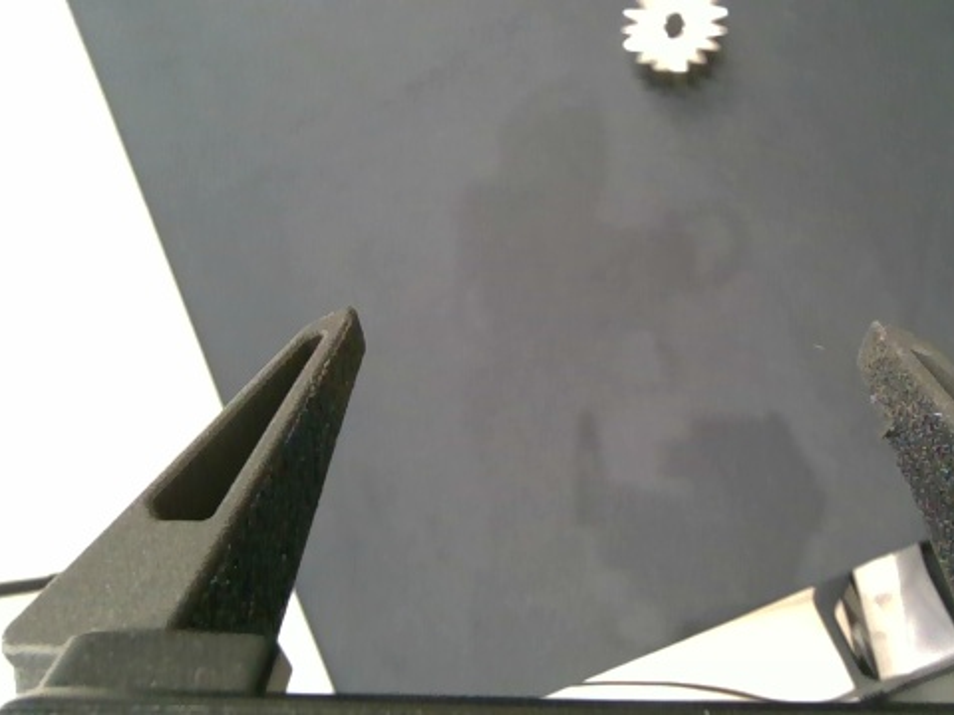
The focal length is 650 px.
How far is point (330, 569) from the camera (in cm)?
40.5
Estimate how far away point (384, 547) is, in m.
0.399
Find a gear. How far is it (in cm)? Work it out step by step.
Location: (674, 30)
Opposite edges: (629, 37), (718, 37)
Span in the image = 718 - 629 = 89 px
Physical span: about 4.8 cm
Depth = focal length * physical span / span in the image = 650 * 4.8 / 89 = 35.1 cm
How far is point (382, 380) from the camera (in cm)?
40.5
